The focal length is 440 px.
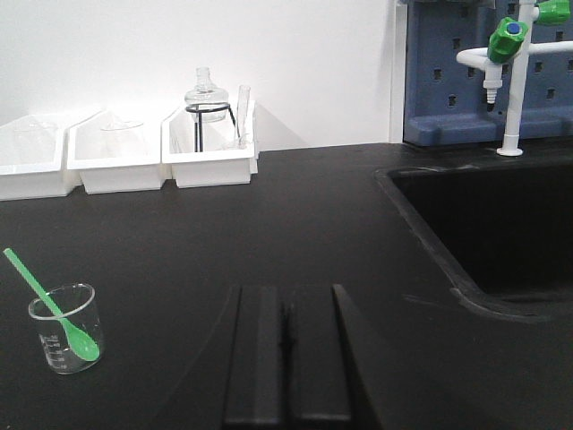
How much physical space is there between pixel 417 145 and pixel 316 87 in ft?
0.79

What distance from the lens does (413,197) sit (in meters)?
0.70

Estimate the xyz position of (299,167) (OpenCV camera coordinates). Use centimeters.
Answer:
(2.4, -6.3, 83.8)

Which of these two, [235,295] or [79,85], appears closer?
[235,295]

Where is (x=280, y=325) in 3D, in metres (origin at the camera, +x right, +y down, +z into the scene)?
(-0.001, 0.027, 0.097)

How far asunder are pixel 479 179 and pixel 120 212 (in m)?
0.59

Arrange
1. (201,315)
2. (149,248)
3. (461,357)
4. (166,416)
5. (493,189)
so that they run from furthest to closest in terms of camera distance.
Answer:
(493,189) > (149,248) > (201,315) > (461,357) > (166,416)

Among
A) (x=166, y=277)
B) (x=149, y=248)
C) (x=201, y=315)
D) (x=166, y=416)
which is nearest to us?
(x=166, y=416)

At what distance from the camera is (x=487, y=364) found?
347 mm

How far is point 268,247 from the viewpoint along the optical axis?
0.55 m

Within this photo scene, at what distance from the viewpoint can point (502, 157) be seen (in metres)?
0.81

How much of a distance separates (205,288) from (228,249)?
0.09 metres

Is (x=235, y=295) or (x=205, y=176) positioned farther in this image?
(x=205, y=176)

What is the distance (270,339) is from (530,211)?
667mm

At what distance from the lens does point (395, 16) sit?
871mm

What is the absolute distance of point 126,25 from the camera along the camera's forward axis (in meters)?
0.87

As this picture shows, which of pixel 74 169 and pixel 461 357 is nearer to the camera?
pixel 461 357

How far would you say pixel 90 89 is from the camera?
2.993 ft

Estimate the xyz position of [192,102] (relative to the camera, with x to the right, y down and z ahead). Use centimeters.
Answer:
(-16.6, -17.3, 77.6)

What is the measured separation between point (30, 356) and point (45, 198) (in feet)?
1.47

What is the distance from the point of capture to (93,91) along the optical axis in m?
0.92

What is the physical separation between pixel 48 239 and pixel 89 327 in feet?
0.98

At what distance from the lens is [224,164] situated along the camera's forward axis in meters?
0.75
